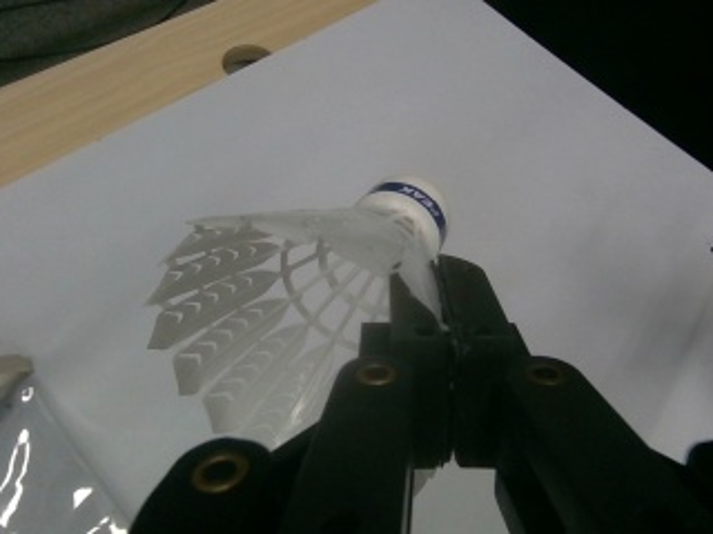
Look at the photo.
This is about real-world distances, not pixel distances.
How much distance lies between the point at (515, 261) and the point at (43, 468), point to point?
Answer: 12.9 in
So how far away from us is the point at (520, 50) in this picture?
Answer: 18.9 in
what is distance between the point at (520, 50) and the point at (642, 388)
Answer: 13.5 in
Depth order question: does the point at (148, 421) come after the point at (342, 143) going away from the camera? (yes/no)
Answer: no
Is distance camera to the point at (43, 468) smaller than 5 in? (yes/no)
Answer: no
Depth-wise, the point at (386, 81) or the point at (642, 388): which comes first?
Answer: the point at (642, 388)
